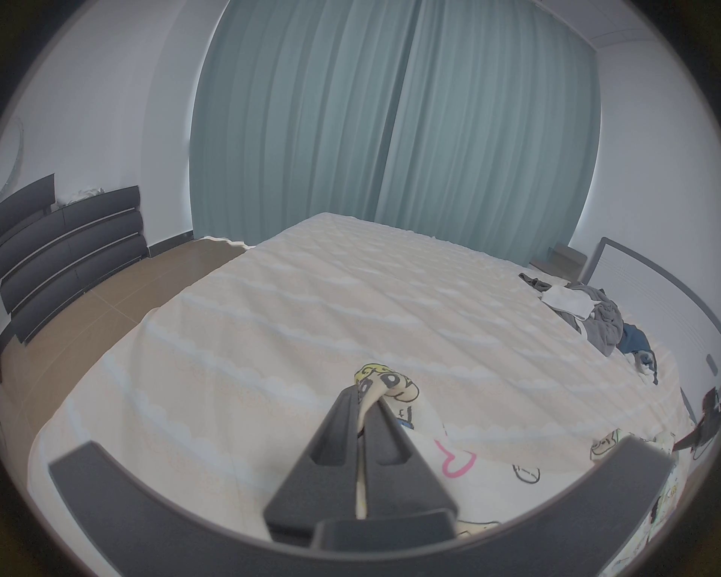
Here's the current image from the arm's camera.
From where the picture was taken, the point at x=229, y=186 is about 1.229 m away.
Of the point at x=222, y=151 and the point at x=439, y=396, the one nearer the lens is the point at x=439, y=396.
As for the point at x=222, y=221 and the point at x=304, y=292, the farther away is the point at x=222, y=221.
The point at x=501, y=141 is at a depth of 0.899 m.
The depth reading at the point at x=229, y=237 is 1.470 m.
